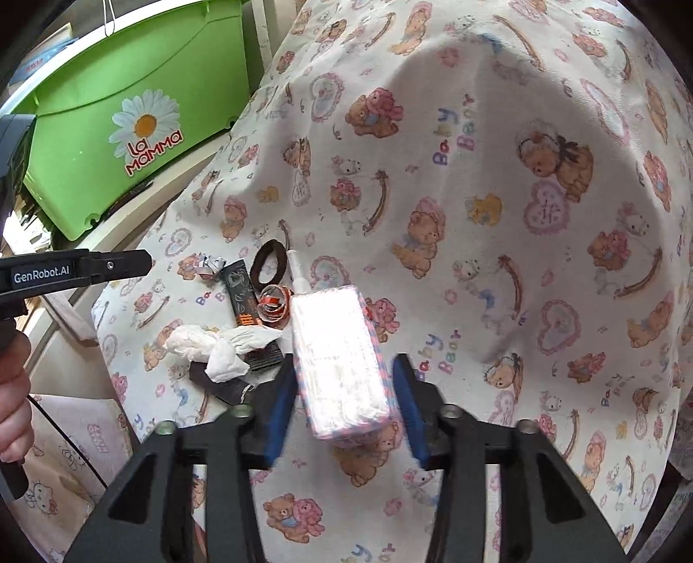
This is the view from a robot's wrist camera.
How far is the spot at pixel x=150, y=302 from me, looking through this camera? Answer in centimeters.

19.2 centimeters

What's the range from the camera to the spot at pixel x=431, y=286? Answer in centimeters.

15.5 centimeters

The spot at pixel x=187, y=106 vs the spot at pixel x=265, y=401, which is nearer the lens?

the spot at pixel x=265, y=401

How far back from the lens is the spot at pixel x=540, y=296? Answer in centimeters.

12.2 centimeters

Depth to the spot at pixel x=398, y=132, please. Answer in centimeters.

12.2 centimeters

How far off is the spot at pixel x=287, y=76 from whoever took this picture? Answer in centimeters.

20.6 centimeters

how far between the spot at pixel x=540, y=296 and the spot at pixel x=398, y=132
Answer in centimeters.

12.0 centimeters

